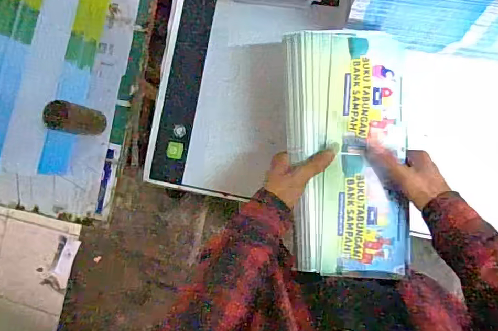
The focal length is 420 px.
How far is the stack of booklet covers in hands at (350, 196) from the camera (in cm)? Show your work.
Edge pixels: (344, 30), (348, 277)
Actual size ≈ 32.1 cm
Apparent size = √((348 − 344)² + (277 − 30)²) = 247 px
Distance = focal length × actual size ÷ apparent size = 420 × 32.1 ÷ 247 = 54.6 cm
